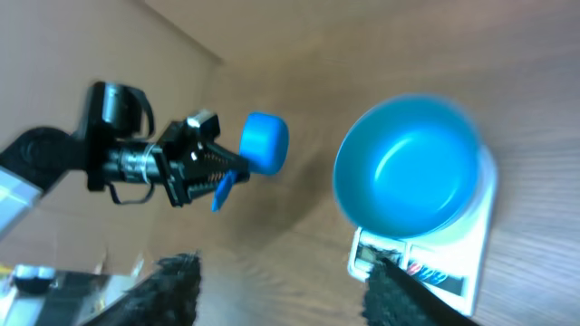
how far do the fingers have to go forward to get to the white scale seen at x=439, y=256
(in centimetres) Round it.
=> 19
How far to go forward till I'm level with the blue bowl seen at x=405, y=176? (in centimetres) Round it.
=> 27
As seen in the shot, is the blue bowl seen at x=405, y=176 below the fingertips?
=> no
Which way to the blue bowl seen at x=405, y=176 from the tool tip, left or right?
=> right
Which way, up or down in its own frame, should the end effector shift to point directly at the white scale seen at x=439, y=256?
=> down
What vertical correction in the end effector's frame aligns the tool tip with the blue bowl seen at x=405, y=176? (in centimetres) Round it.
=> down by 11
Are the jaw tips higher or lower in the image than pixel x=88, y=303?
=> higher
